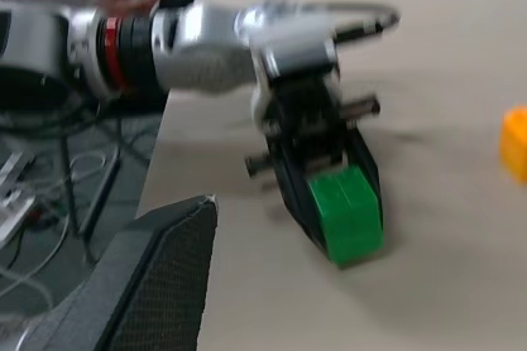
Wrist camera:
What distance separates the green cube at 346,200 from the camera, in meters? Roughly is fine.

Its depth is about 0.27 meters.

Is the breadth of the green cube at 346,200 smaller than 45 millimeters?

yep

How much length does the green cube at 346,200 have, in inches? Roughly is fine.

It's about 2 inches long.

